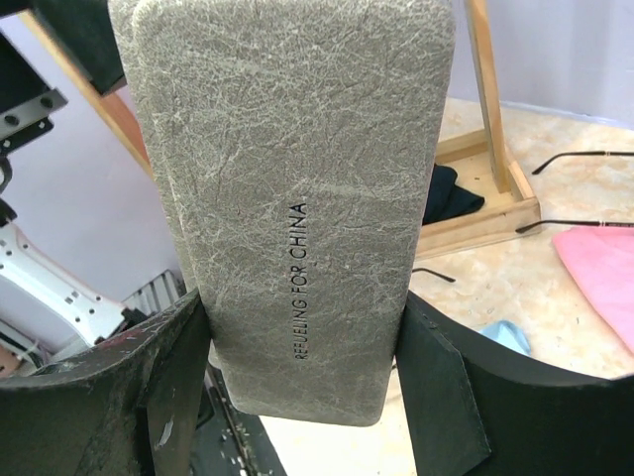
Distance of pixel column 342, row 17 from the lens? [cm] About 7.0 cm.
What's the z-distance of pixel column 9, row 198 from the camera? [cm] About 65.4 cm.
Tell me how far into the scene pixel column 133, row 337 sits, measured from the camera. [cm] About 9.4 cm.
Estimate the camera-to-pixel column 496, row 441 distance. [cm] About 6.5 cm.
